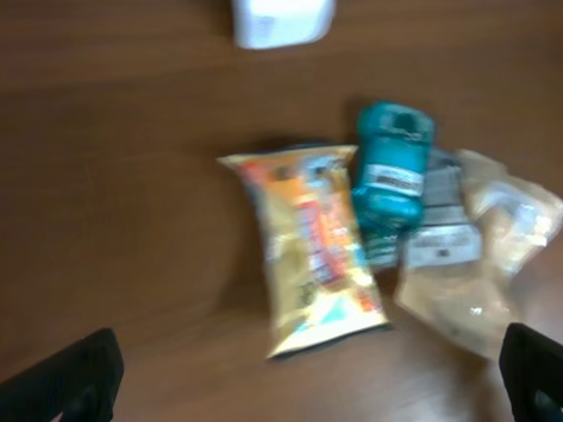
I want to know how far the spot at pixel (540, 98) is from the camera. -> Seen from the camera, the spot at pixel (540, 98) lies at a depth of 48.5 centimetres.
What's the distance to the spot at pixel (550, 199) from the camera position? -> The distance between the lens and the spot at pixel (550, 199) is 43.3 centimetres.
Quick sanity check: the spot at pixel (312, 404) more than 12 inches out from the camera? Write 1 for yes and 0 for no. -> 1
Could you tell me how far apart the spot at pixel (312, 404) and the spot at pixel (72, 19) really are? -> The 3D distance between the spot at pixel (312, 404) and the spot at pixel (72, 19) comes to 45.2 centimetres.
